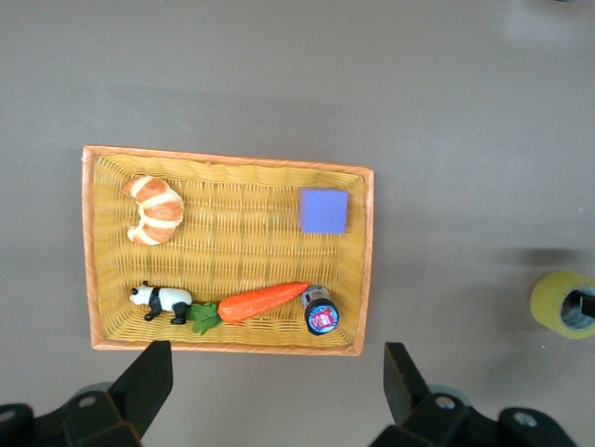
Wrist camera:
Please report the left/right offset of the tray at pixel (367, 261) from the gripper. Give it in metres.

right by 0.108 m

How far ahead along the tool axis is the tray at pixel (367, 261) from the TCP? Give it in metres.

0.363 m

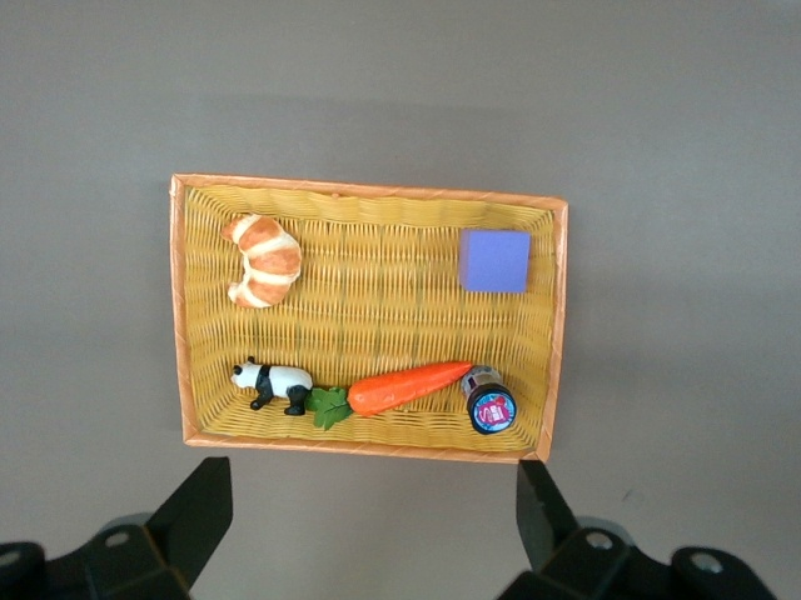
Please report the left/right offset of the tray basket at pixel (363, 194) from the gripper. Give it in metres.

left by 0.031 m

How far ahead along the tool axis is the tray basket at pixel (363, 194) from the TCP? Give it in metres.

0.329 m

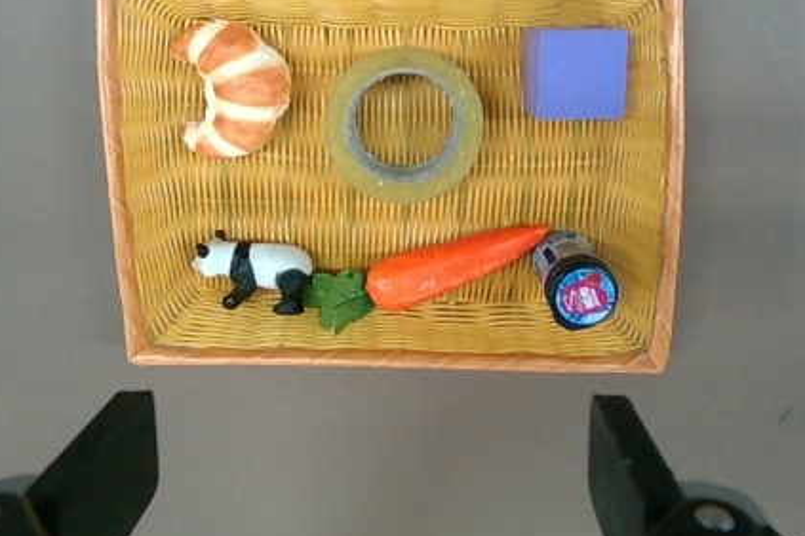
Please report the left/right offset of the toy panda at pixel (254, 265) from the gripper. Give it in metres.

left by 0.114 m

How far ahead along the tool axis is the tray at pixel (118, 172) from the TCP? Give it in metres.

0.354 m

